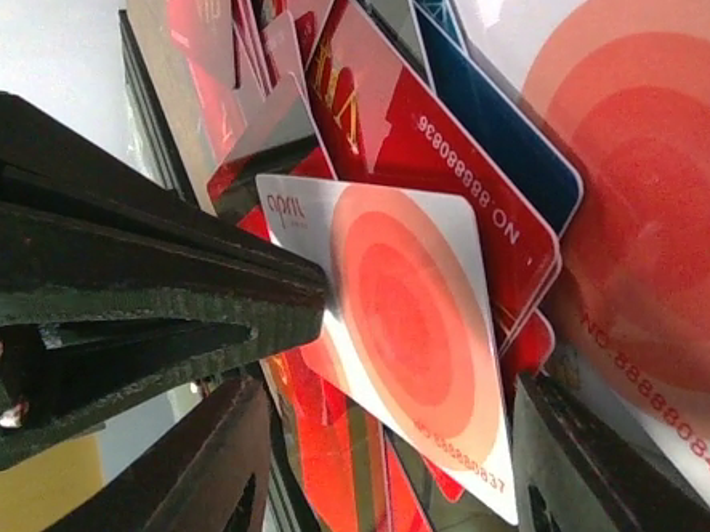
What distance lies between the blue card at x=539, y=170 and the tips of the gripper?
Answer: Roughly 43 millimeters
